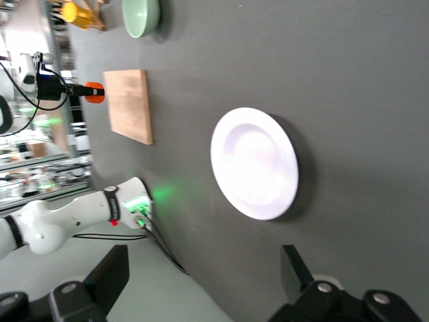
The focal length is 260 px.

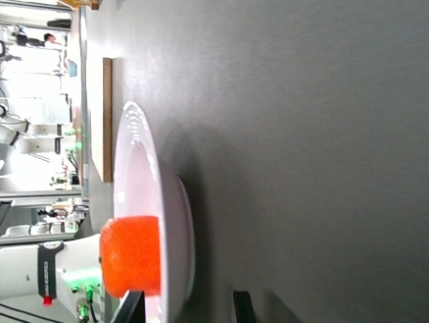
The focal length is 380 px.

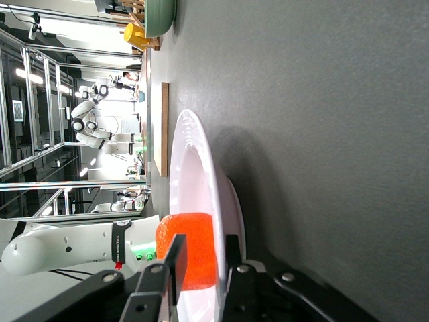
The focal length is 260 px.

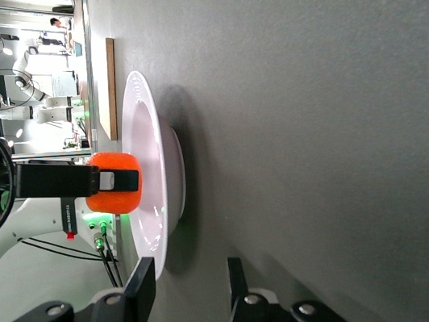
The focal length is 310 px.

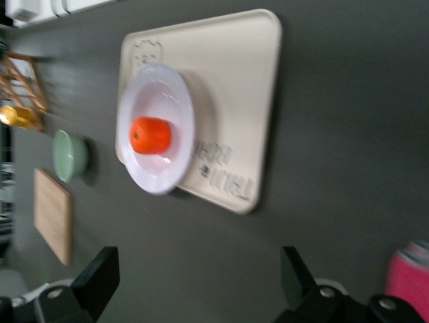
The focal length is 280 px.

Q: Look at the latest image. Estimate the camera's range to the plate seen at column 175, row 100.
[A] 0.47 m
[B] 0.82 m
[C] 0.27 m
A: A
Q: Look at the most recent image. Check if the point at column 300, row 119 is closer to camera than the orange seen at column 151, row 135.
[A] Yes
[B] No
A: A
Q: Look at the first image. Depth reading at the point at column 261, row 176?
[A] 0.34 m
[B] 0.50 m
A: B
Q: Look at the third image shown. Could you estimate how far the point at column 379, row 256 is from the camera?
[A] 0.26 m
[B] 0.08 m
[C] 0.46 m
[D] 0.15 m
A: B
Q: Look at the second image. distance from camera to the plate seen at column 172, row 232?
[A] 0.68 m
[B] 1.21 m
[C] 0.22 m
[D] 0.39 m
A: C
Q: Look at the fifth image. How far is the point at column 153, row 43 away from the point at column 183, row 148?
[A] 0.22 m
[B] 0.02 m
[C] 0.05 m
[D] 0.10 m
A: A
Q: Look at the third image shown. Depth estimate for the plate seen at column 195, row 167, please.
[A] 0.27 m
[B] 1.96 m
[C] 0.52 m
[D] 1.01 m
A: A
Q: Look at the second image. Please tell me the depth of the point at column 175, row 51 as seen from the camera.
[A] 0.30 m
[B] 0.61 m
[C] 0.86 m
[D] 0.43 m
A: A
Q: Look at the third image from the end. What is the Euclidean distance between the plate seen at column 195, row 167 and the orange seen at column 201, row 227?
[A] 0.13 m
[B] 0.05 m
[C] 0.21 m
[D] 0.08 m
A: D
